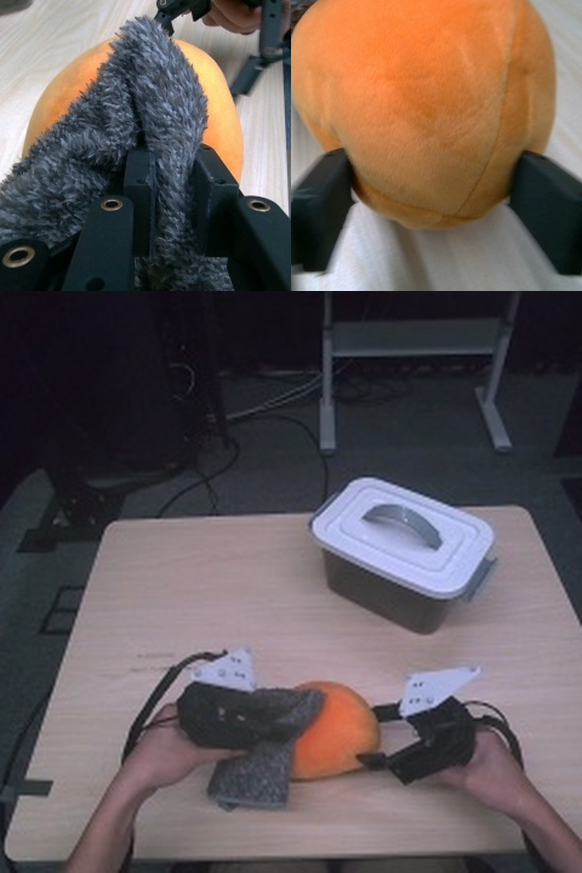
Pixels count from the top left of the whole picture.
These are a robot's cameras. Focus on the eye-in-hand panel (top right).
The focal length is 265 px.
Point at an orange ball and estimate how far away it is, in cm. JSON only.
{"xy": [421, 103], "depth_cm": 7.5}
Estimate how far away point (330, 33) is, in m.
0.10
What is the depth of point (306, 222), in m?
0.07
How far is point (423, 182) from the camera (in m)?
0.08
